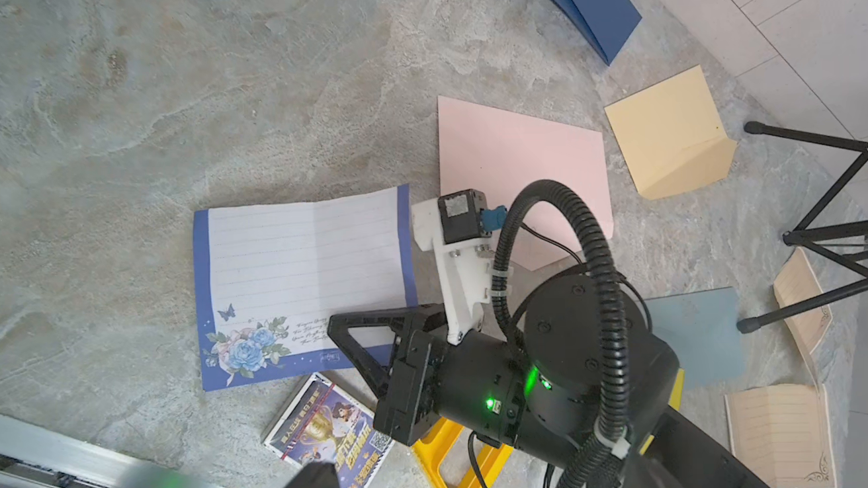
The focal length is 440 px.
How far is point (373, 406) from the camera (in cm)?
36.6
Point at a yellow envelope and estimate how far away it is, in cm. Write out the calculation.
Position in the image: (676, 145)
Edges: (651, 86), (697, 188)
Span in pixels = sqrt((697 - 651)^2 + (188 - 86)^2) = 112 px
Actual span: about 14.4 cm
Depth = focal length * actual span / span in pixels = 440 * 14.4 / 112 = 56.6 cm
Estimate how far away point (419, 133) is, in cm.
42.8
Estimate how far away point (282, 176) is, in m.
0.37
